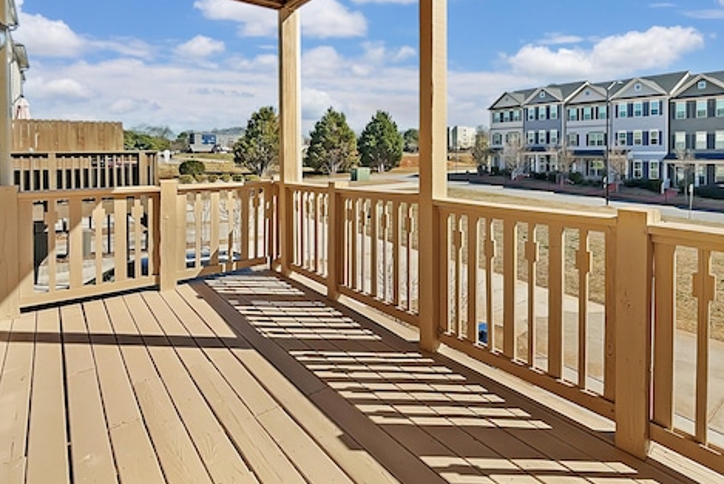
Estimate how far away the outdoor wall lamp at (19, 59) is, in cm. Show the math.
Endpoints: (17, 41), (23, 73)
Physical span ~ 39.4 cm
Span in the image = sqrt((23 - 17)**2 + (73 - 41)**2) = 33 px
Focal length ~ 700 px
Depth = focal length * physical span / span in the image = 700 * 39.4 / 33 = 835.8 cm
